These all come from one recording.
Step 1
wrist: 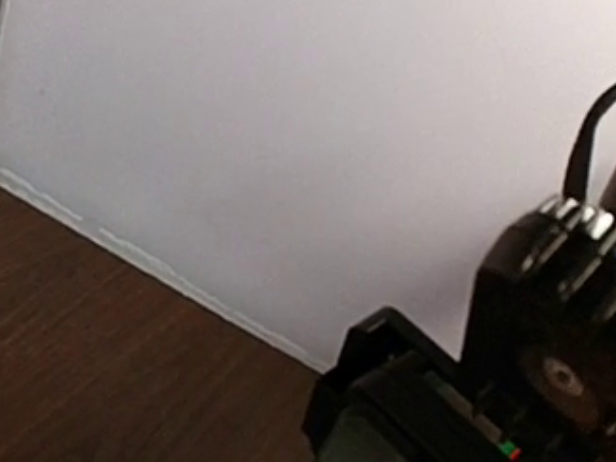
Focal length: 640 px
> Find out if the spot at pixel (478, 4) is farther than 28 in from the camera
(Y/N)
N.
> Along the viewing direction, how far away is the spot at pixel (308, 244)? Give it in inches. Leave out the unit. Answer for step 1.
26.9
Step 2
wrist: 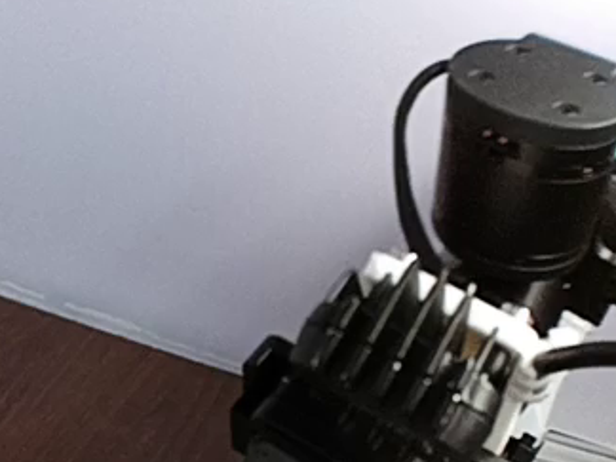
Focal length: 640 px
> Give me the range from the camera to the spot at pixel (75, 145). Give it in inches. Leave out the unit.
29.0
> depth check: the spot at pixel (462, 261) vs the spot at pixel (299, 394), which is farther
spot at pixel (462, 261)
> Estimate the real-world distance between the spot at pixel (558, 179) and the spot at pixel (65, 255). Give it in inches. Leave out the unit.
28.7
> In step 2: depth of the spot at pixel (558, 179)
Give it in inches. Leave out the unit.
6.9
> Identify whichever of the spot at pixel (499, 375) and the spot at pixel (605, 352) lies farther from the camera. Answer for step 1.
spot at pixel (499, 375)
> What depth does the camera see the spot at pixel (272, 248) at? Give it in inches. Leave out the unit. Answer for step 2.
28.6
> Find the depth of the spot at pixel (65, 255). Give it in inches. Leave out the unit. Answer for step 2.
31.1
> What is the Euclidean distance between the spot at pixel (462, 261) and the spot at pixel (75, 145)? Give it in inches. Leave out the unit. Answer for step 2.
25.1
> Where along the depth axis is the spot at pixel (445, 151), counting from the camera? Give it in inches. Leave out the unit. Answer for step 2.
7.8
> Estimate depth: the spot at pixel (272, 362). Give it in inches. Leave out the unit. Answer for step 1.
25.9
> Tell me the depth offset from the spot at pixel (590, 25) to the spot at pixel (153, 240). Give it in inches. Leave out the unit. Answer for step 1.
9.0
